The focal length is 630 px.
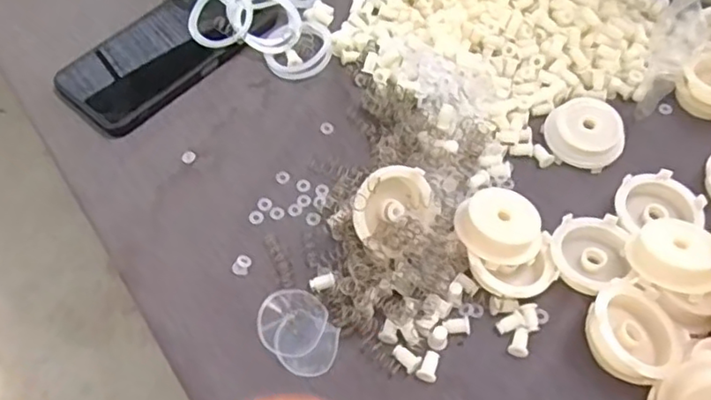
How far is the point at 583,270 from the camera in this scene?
38.8cm

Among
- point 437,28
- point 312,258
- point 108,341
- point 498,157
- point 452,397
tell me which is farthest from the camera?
point 108,341

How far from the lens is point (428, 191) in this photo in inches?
15.11

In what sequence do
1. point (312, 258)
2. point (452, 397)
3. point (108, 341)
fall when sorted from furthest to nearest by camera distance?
point (108, 341)
point (312, 258)
point (452, 397)

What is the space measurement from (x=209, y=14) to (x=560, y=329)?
345 mm

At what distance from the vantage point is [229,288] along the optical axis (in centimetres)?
38.5

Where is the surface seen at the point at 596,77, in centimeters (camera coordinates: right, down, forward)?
(17.9, -9.0, 46.4)

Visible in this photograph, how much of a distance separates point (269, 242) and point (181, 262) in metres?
0.057

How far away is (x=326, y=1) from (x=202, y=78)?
0.124 meters

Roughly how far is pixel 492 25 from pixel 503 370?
0.866 ft

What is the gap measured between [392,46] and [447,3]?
0.192ft

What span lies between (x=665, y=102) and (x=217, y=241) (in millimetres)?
340

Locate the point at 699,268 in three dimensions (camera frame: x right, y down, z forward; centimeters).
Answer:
(19.6, 3.9, 35.7)

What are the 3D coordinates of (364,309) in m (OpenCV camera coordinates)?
(0.005, 0.064, 0.368)

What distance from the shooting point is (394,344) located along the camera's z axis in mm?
365

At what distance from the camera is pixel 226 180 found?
1.408 feet

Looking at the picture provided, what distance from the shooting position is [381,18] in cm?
50.0

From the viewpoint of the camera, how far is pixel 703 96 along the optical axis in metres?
0.448

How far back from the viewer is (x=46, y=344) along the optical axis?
107.4cm

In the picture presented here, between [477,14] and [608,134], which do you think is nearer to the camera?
[608,134]

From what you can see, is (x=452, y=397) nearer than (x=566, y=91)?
Yes

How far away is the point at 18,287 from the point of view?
1.150 metres

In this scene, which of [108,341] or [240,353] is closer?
[240,353]
